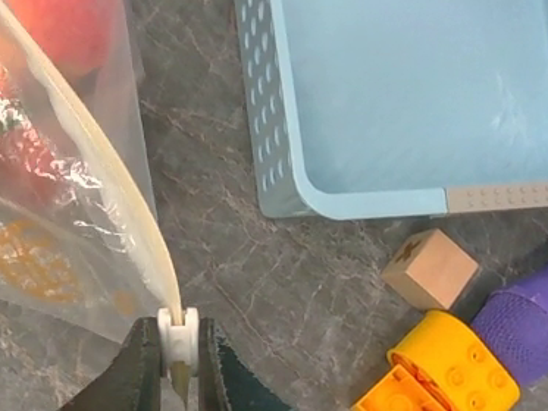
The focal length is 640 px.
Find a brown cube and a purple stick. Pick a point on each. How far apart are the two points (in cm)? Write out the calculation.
Brown cube: pixel (431, 270), depth ≈ 31.9 cm
Purple stick: pixel (535, 320), depth ≈ 30.8 cm
Offset across the image ≈ 5.3 cm
Depth offset = 31.9 - 30.8 = 1.1 cm
Total distance = √(offset across the image² + depth offset²) = √(5.3² + 1.1²) = 5.4 cm
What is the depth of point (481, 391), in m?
0.308
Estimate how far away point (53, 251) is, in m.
0.175
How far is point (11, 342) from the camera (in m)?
0.310
